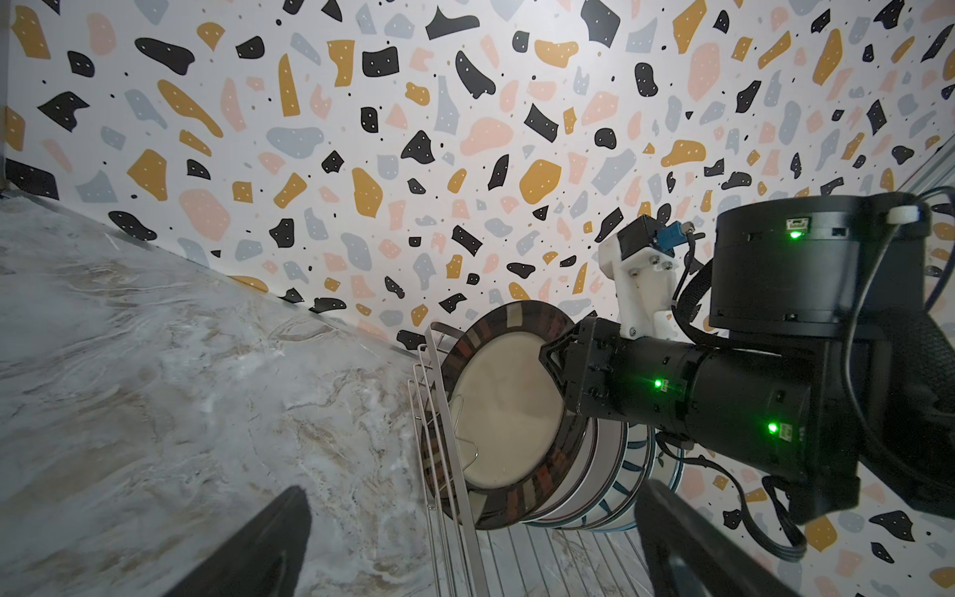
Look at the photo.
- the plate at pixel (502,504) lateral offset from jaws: 2.7cm to the right
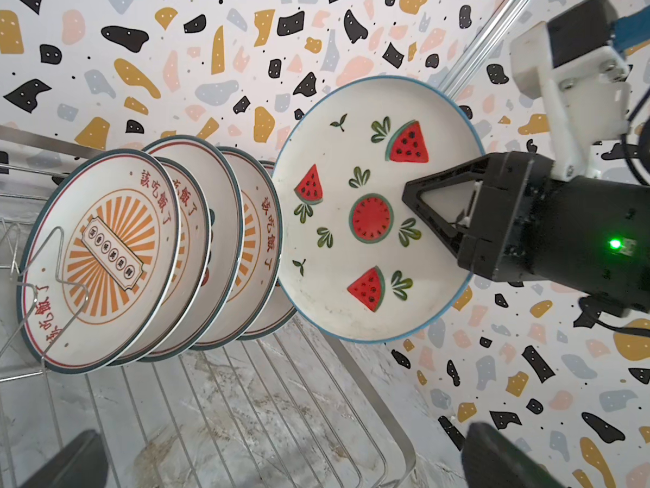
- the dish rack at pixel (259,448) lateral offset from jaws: 2.6cm to the left
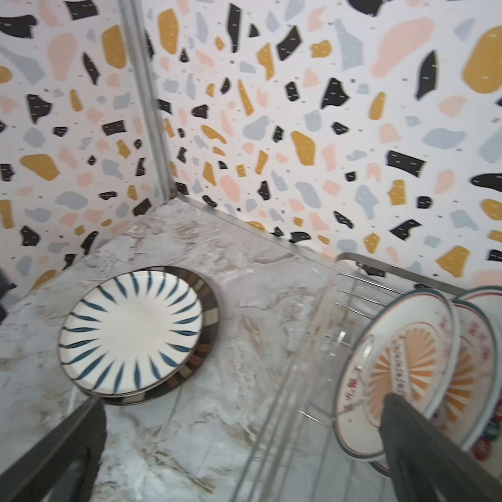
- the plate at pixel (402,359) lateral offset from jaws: 16.5cm to the right
